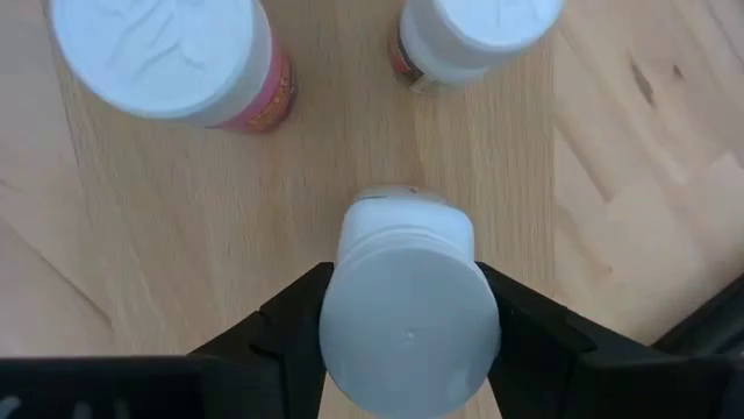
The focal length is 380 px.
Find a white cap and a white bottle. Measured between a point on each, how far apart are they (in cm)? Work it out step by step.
White cap: pixel (171, 57), depth ≈ 7.1 cm
White bottle: pixel (412, 332), depth ≈ 7.9 cm
Difference in the image plane ≈ 7.2 cm
Depth difference = 7.9 − 7.1 = 0.8 cm
Straight-line distance = √(difference in the image plane² + depth difference²) = √(7.2² + 0.8²) = 7.2 cm
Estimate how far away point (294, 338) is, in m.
0.07
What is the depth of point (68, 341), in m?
0.20
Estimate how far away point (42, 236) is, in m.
0.19
